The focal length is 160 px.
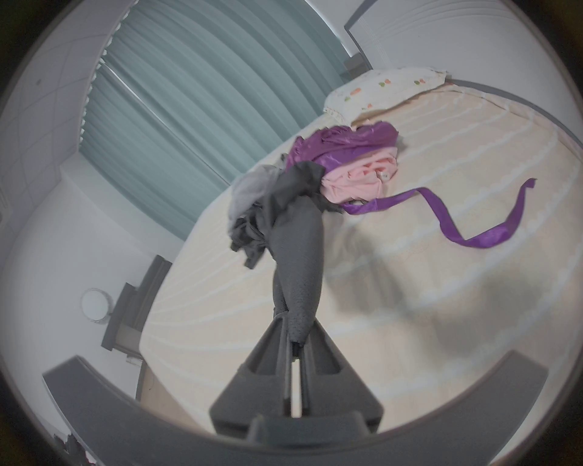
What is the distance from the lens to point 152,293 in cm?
177.5

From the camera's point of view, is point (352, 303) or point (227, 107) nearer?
point (352, 303)

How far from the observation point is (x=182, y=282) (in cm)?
65.8

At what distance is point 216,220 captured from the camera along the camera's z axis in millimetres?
878

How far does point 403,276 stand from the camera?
15.3cm

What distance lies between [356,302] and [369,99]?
613 mm

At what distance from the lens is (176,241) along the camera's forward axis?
241.7 centimetres

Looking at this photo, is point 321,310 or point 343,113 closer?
point 321,310

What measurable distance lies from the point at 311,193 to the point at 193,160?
1817 mm

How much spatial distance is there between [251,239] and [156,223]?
2.853 metres

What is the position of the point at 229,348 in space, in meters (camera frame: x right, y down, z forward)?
(-0.118, 0.220, 0.248)

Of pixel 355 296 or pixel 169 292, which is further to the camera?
pixel 169 292

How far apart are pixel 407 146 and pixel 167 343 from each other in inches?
36.99

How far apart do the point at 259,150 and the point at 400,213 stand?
5.089 feet

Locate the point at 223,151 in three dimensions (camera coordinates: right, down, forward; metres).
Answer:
(-0.698, -0.841, 1.435)

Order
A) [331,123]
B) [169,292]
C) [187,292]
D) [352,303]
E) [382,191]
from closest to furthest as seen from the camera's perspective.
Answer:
[352,303]
[382,191]
[187,292]
[331,123]
[169,292]

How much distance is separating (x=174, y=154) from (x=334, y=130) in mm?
1905

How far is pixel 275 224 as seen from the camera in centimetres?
22.0

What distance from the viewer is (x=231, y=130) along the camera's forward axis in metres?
1.278

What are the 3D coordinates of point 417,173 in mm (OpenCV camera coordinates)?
(210, -99, 207)

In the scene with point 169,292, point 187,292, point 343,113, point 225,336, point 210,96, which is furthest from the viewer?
point 210,96

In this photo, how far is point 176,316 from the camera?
487mm

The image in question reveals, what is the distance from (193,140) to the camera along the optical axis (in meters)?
1.320
